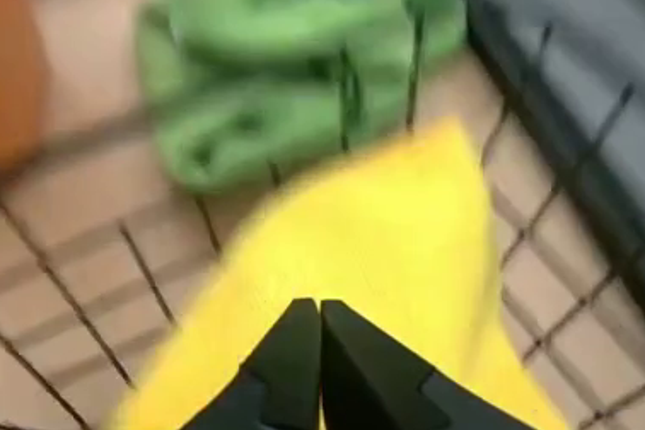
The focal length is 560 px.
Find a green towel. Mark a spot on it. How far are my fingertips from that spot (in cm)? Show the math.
Where the fingertips would meet: pixel (322, 321), depth ≈ 10.9 cm
Green towel: pixel (243, 38), depth ≈ 25.9 cm
Forward = object depth - fingertip depth = 25.9 - 10.9 = 15.0 cm
Right of the fingertips ≈ -2.3 cm
Down from the fingertips ≈ -10.7 cm
Straight-line distance = sqrt(forward^2 + right^2 + down^2) = sqrt(15.0^2 + (-2.3)^2 + (-10.7)^2) = 18.6 cm
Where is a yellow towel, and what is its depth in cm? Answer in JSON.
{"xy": [372, 234], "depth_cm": 15.5}
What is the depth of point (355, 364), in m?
0.08
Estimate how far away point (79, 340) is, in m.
0.24
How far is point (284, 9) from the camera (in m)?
0.27
